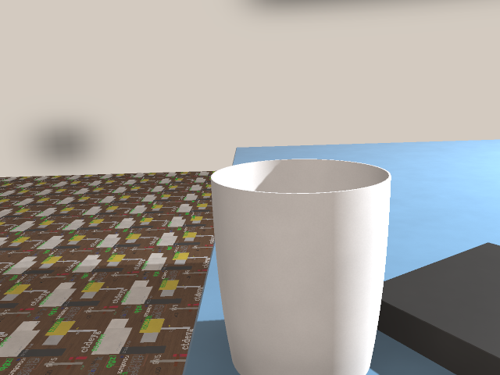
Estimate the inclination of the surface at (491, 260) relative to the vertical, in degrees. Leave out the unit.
90

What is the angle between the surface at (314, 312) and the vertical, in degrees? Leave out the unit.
3

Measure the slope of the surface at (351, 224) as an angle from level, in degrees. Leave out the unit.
89

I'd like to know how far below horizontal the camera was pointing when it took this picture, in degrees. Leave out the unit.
13

